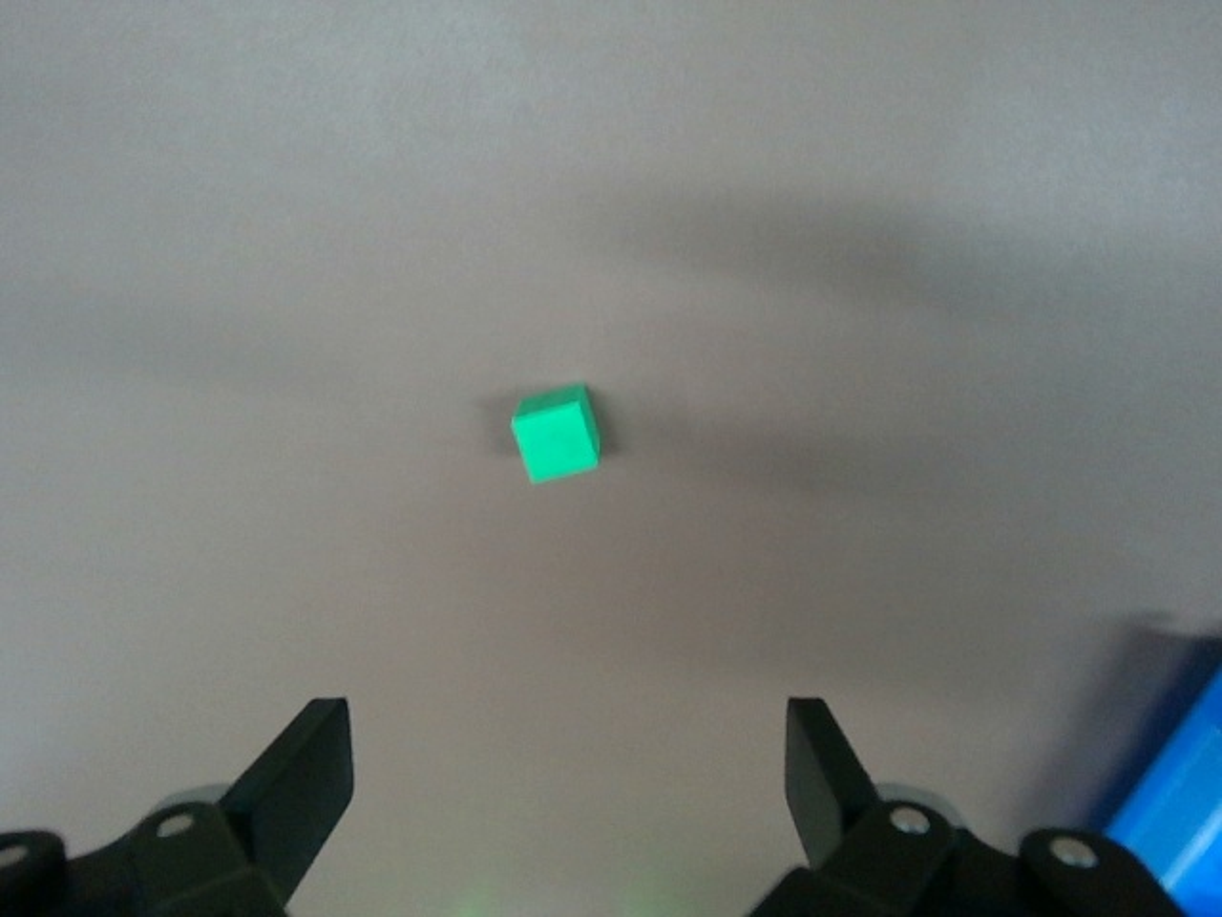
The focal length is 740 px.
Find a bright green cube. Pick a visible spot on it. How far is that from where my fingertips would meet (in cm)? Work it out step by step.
Where the fingertips would meet: pixel (570, 746), depth: about 16.4 cm
Bright green cube: pixel (556, 434), depth: about 35.4 cm
Forward = object depth - fingertip depth = 35.4 - 16.4 = 19.0 cm
Right of the fingertips: about -1.8 cm
Down from the fingertips: about -7.8 cm
Distance = sqrt(forward^2 + right^2 + down^2) = sqrt(19.0^2 + (-1.8)^2 + (-7.8)^2) = 20.6 cm
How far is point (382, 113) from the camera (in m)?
0.328
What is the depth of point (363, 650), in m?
0.444
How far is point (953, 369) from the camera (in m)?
0.367
